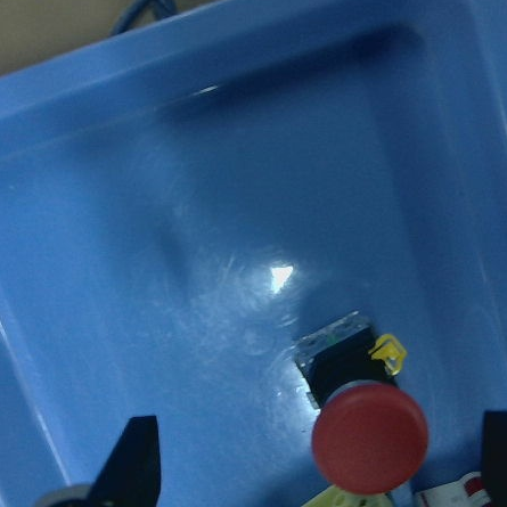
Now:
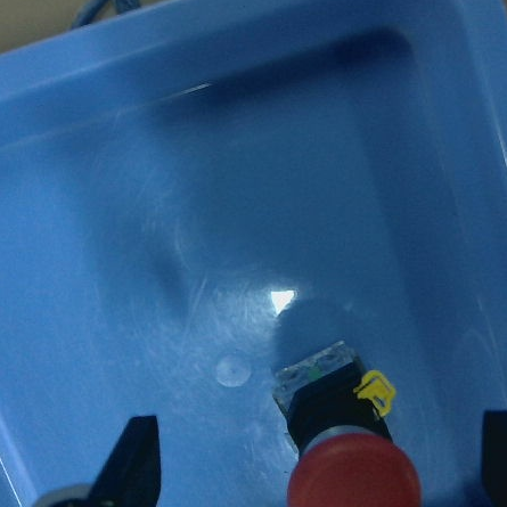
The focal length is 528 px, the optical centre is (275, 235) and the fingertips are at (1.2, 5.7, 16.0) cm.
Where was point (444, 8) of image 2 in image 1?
[454, 4]
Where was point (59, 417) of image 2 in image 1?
[97, 385]
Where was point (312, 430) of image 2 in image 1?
[332, 385]
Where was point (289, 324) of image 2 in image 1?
[308, 297]
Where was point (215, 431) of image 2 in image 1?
[240, 395]
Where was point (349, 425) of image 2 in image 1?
[364, 379]
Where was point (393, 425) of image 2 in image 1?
[403, 383]
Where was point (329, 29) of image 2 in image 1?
[345, 27]
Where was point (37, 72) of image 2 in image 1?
[66, 80]
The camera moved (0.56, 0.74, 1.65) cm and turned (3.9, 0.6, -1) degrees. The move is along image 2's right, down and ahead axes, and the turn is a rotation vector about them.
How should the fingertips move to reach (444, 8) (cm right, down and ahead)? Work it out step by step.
Same point in image 1: (454, 4)
Lens distortion: small
With the camera's turn undone = (454, 4) rotated by (-3.9, -0.6, 1) degrees = (447, 49)
Parallax in y = 49 - 8 = 41 px
Pixels from centre = 49 - 235 = -186 px
Depth = (focal length * move down - pixels from centre * move ahead) / parallax = (528 * 0.74 - (-186) * 1.65) / 41 = (390.72 - (-306.9)) / 41 = 697.62 / 41 = 17.0 cm
Right of the camera = (x - centre x) * depth / focal length = (444 - 275) * 17.0 / 528 = 5.4 cm
Down from the camera = (y - centre y) * depth / focal length = (8 - 235) * 17.0 / 528 = -7.3 cm
Offset = (right, down, depth) - fingertips = (5.4, -7.3, 17.0) - (1.2, 5.7, 16.0) = (4.2, -13.0, 1.0) cm
Between the fingers? no
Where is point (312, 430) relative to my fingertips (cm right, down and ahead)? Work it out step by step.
Same point in image 1: (332, 385)
Lens distortion: small
With the camera's turn undone = (332, 385) rotated by (-3.9, -0.6, 1) degrees = (325, 425)
Parallax in x = 325 - 312 = 13 px
Pixels from centre = 325 - 275 = 50 px
Depth = (focal length * move right - pixels from centre * move ahead) / parallax = (528 * 0.56 - 50 * 1.65) / 13 = (295.68 - 82.5) / 13 = 213.18 / 13 = 16.4 cm
Right of the camera = (x - centre x) * depth / focal length = (312 - 275) * 16.4 / 528 = 1.1 cm
Down from the camera = (y - centre y) * depth / focal length = (430 - 235) * 16.4 / 528 = 6.1 cm
Offset = (right, down, depth) - fingertips = (1.1, 6.1, 16.4) - (1.2, 5.7, 16.0) = (-0.1, 0.4, 0.4) cm
Between the fingers? yes
